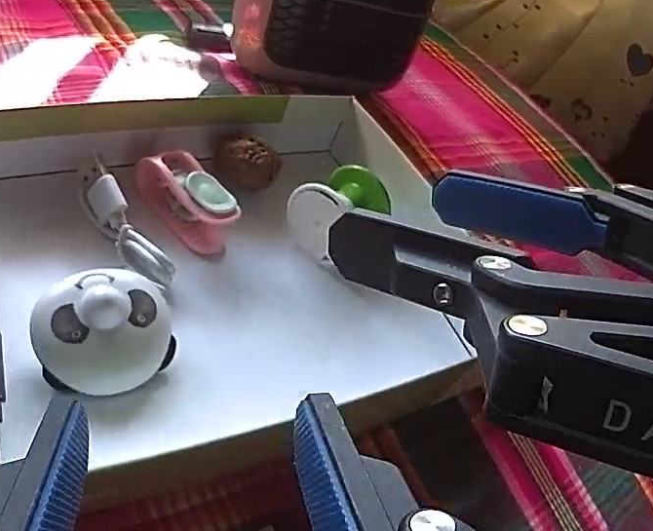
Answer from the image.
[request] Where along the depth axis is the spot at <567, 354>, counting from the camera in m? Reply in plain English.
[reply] That's 0.092 meters.
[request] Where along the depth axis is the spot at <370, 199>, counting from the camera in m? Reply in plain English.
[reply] That's 0.253 meters.
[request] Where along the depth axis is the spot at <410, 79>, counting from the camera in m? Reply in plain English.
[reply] That's 0.427 meters.
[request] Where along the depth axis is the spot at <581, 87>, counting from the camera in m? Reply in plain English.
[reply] That's 0.873 meters.
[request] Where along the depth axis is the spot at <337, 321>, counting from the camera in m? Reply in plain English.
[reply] That's 0.236 meters.
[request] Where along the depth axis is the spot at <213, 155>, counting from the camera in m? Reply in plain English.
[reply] That's 0.269 meters.
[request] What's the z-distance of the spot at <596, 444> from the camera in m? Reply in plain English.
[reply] That's 0.092 meters.
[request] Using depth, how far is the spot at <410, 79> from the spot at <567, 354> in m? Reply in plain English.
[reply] Approximately 0.367 meters.
